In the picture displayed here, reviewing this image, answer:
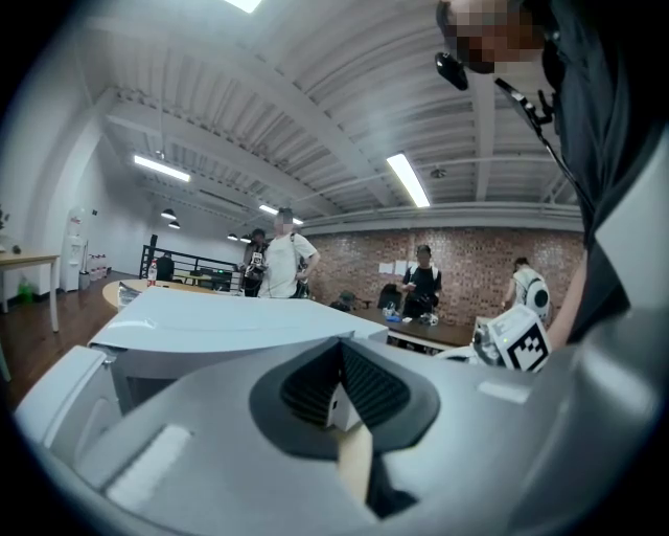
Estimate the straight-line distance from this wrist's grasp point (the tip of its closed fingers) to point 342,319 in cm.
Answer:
23.1

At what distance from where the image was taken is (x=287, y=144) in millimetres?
2017

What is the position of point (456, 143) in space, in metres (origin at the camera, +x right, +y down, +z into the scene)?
(1.510, -1.464, 1.397)

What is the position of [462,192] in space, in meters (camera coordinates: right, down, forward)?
(2.311, -1.256, 2.264)

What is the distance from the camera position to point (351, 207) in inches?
153.69

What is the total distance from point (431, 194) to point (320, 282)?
130.27 inches

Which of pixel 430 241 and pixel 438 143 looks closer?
pixel 438 143

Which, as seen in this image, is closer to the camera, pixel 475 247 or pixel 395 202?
pixel 475 247

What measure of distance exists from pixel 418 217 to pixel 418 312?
2038 millimetres

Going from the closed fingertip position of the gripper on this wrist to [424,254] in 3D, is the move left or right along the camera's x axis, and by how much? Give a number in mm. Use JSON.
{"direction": "right", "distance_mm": 1026}

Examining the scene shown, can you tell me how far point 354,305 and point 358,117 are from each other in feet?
10.898

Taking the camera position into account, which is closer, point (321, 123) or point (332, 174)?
point (321, 123)

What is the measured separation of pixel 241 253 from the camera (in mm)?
4636

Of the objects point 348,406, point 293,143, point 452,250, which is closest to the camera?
point 348,406

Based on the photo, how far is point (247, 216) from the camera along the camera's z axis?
4.358 meters

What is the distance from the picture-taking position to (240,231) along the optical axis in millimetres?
4598

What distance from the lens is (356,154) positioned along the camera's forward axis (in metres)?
1.934

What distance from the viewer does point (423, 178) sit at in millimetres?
2249

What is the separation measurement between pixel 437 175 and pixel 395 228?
5.736 feet

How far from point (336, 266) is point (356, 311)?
2425 millimetres

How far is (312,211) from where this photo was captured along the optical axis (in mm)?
4318

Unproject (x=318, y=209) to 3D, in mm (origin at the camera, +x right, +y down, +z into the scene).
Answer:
(-381, -1182, 3507)

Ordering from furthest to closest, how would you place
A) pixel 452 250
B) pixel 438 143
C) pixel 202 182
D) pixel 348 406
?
1. pixel 202 182
2. pixel 452 250
3. pixel 438 143
4. pixel 348 406

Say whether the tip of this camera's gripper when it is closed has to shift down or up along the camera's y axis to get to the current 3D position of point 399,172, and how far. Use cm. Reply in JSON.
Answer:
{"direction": "up", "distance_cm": 103.0}

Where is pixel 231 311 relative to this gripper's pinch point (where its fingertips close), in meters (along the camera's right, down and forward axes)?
(-0.189, 0.034, 0.131)

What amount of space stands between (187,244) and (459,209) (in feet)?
20.984

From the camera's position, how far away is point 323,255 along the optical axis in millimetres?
4347
